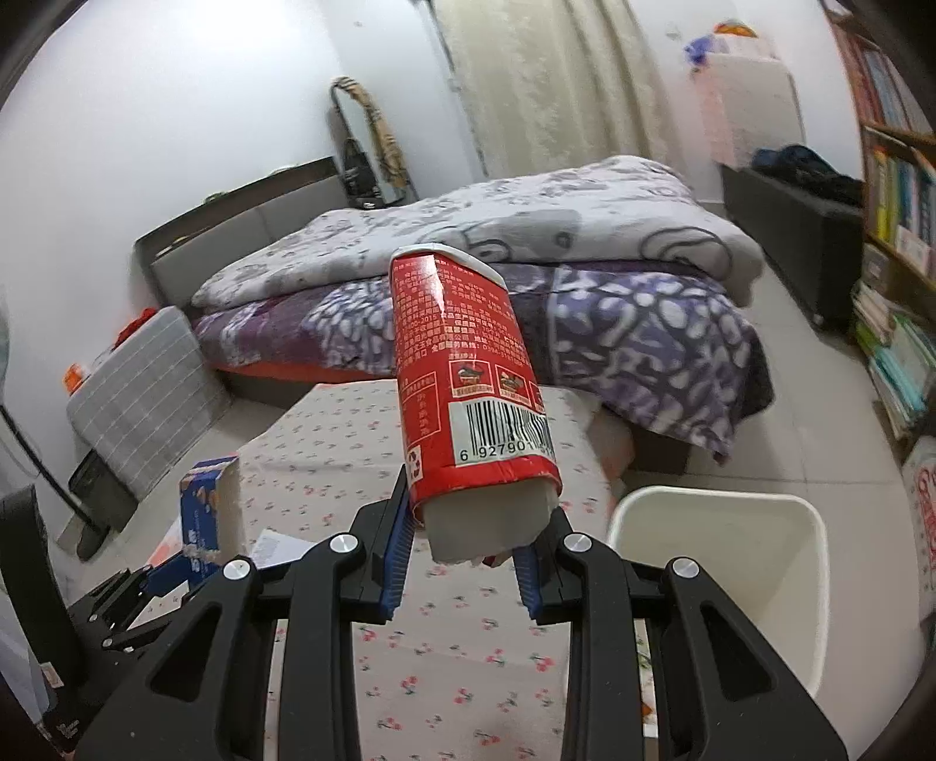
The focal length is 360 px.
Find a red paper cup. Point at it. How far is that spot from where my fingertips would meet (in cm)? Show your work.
Where the fingertips would meet: at (464, 487), depth ≈ 12.9 cm
Red paper cup: at (468, 381), depth ≈ 8.6 cm
Forward = object depth − fingertip depth = 8.6 − 12.9 = -4.3 cm
Right of the fingertips ≈ 0.1 cm
Down from the fingertips ≈ -3.8 cm
Straight-line distance = √(forward² + right² + down²) = √((-4.3)² + 0.1² + (-3.8)²) = 5.7 cm
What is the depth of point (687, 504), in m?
0.28
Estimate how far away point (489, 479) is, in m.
0.07
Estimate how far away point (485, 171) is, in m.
2.32
